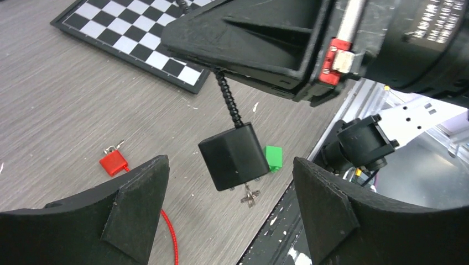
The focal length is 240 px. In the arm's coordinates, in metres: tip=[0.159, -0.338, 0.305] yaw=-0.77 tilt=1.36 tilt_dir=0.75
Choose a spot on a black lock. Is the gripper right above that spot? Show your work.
Black lock: pixel (232, 153)
Going straight down, the gripper lands at: (229, 162)
Error right in the image ~ -0.003 m
Error up in the image ~ -0.001 m
Image right, in the arm's axes = (cos(yaw), sin(yaw)) = (cos(-0.77), sin(-0.77)) = (0.718, -0.696)
Image up, in the arm's axes = (-sin(yaw), cos(yaw)) = (0.696, 0.718)
Move = error right * image right + error up * image up = -0.003 * (0.718, -0.696) + (-0.001) * (0.696, 0.718) = (-0.003, 0.001) m
New position = tip + move = (0.159, -0.338) + (-0.003, 0.001) = (0.156, -0.337) m
Distance to move = sqrt((-0.003)**2 + 0.001**2) = 0.003 m
Lined up (within 0.02 m)? 0.003 < 0.02, so yes
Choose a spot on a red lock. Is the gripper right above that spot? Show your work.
Red lock: pixel (114, 164)
Going straight down, the gripper lands at: (229, 162)
Error right in the image ~ -0.130 m
Error up in the image ~ 0.081 m
Image right, in the arm's axes = (cos(yaw), sin(yaw)) = (cos(-0.77), sin(-0.77)) = (0.718, -0.696)
Image up, in the arm's axes = (-sin(yaw), cos(yaw)) = (0.696, 0.718)
Move = error right * image right + error up * image up = -0.130 * (0.718, -0.696) + 0.081 * (0.696, 0.718) = (-0.037, 0.149) m
New position = tip + move = (0.159, -0.338) + (-0.037, 0.149) = (0.122, -0.189) m
Distance to move = sqrt((-0.037)**2 + 0.149**2) = 0.154 m
Lined up (within 0.02 m)? 0.154 >= 0.02, so no
